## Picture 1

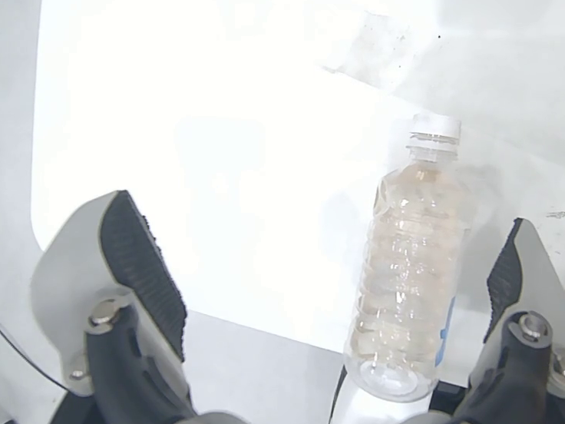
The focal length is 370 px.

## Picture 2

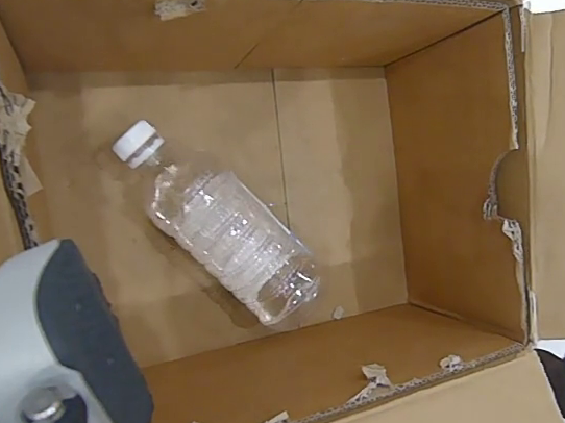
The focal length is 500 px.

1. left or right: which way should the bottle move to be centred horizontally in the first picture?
left
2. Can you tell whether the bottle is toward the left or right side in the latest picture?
left
